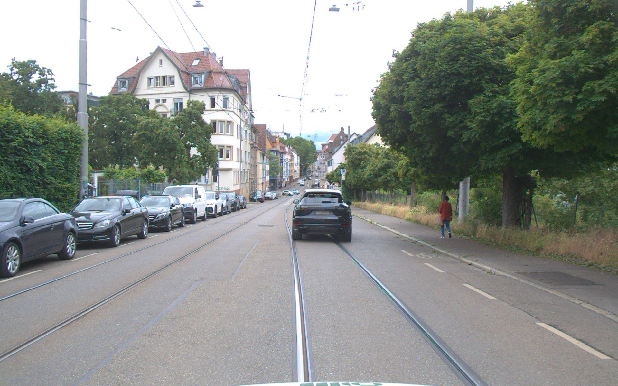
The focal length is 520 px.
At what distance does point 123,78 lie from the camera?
79159 millimetres

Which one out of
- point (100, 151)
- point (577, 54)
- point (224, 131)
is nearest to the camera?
point (577, 54)

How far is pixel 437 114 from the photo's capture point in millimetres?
15047

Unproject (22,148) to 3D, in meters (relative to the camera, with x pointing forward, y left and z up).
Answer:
(16.92, 9.48, 1.28)

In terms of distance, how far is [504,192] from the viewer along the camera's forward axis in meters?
20.1

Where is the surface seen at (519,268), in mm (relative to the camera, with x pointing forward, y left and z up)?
(11379, -4490, -1650)

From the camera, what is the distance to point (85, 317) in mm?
6440

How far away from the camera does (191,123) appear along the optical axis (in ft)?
150

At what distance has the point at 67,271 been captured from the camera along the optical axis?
1016 centimetres

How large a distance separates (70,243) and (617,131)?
456 inches

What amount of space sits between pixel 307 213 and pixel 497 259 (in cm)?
576

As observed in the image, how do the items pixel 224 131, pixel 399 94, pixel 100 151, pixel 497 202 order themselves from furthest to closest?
pixel 224 131 > pixel 100 151 > pixel 497 202 > pixel 399 94

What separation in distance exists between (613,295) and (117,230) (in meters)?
12.4

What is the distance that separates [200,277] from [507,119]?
858 cm

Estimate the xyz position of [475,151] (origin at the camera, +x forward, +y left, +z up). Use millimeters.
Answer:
(15684, -4879, 1092)

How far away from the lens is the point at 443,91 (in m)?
14.4

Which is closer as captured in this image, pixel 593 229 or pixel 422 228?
pixel 593 229

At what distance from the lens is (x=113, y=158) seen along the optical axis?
55.8 metres

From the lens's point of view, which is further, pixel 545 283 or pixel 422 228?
pixel 422 228

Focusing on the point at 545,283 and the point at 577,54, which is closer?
the point at 577,54

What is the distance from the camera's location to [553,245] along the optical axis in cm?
1403

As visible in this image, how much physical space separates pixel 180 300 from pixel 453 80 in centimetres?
977

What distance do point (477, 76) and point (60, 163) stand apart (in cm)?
1531
